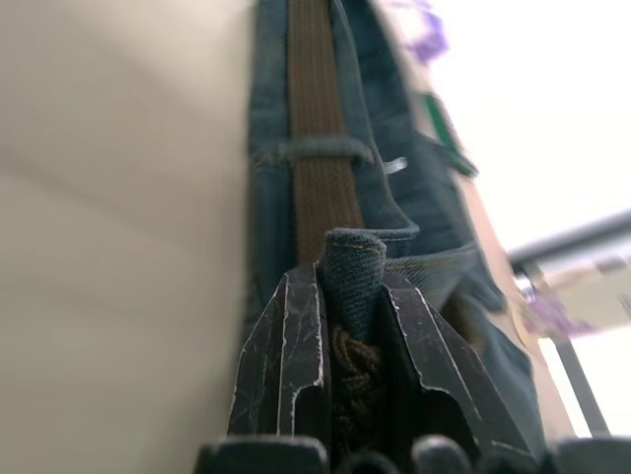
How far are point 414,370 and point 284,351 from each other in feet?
0.067

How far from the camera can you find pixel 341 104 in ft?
0.668

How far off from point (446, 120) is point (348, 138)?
492 mm

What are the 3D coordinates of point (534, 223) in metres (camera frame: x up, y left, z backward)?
(0.022, -0.466, -0.826)

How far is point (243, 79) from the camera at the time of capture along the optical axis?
0.219 meters

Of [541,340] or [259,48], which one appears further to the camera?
[541,340]

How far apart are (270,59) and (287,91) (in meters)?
0.032

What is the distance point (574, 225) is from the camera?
0.790 m

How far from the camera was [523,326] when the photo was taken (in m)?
0.493

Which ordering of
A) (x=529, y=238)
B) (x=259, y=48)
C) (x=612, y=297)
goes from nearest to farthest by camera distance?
1. (x=259, y=48)
2. (x=612, y=297)
3. (x=529, y=238)

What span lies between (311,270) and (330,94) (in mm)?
144

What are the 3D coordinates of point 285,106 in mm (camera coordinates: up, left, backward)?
(66, 17, -201)

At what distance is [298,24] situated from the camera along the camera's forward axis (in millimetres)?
242

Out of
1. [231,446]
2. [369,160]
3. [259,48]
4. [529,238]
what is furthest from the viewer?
[529,238]

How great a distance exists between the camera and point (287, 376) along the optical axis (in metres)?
0.057

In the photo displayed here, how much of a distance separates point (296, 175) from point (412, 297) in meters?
0.099

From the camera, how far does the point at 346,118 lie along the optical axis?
0.198 m

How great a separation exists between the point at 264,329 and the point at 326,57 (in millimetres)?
196

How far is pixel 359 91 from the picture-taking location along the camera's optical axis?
215 mm

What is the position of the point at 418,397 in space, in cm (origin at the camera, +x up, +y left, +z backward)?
(-2.5, -1.5, -5.8)

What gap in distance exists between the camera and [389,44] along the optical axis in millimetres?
273

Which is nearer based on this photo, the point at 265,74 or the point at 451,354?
the point at 451,354
